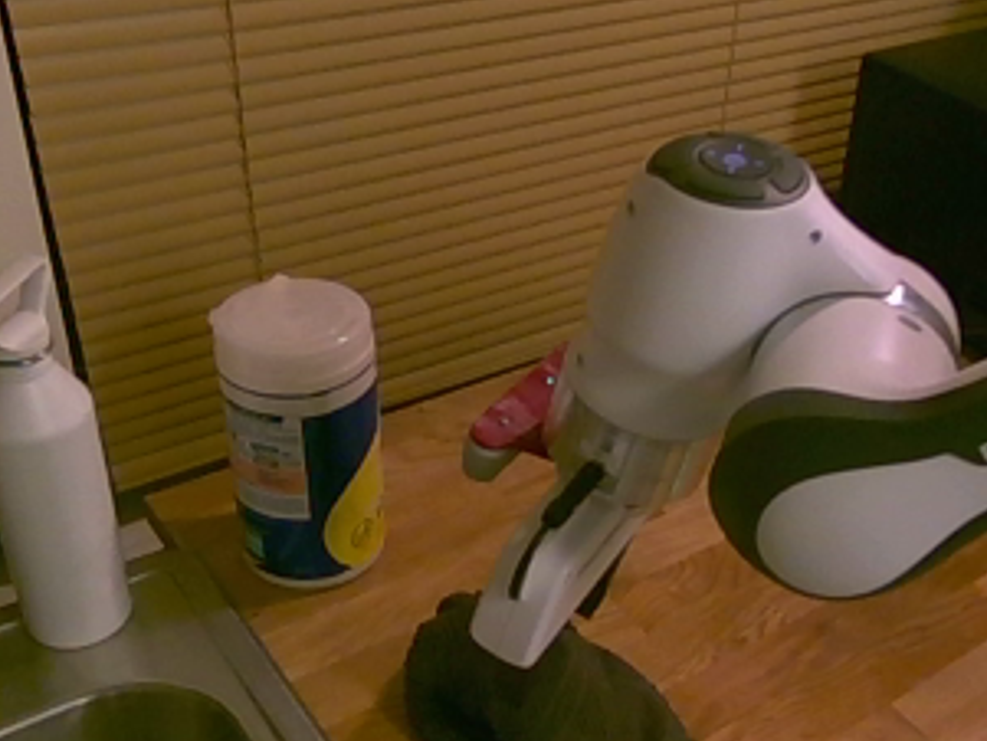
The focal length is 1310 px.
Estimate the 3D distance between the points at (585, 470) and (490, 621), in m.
0.09
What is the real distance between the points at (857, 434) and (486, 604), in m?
0.22
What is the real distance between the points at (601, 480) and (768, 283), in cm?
13.4
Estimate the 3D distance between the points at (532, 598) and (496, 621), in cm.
2.8
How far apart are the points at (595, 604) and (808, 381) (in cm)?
32.3
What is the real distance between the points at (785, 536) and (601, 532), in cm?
14.0
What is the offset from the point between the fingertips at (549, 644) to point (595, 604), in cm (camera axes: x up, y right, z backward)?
1.9, 2.6, -2.5
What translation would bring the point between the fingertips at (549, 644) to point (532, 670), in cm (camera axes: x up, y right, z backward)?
-0.1, -0.3, 6.9
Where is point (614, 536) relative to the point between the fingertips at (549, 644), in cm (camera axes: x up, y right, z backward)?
7.7, 4.3, 10.5
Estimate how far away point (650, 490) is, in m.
0.64
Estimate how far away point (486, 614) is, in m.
0.64
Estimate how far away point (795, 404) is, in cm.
52.1
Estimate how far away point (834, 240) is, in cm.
57.2
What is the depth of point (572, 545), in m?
0.62
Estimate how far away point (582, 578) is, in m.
0.65
